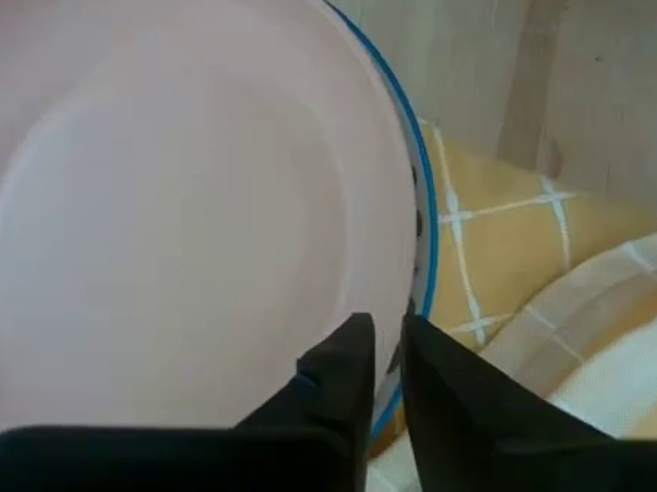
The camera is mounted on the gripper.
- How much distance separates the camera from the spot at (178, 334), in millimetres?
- About 148 millimetres.
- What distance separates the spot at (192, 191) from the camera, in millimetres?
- That's 151 millimetres.
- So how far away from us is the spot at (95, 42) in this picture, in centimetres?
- The spot at (95, 42) sits about 16.6 centimetres away.
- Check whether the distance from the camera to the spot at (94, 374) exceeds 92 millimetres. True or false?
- True.
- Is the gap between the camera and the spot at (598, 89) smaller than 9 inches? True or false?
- True.
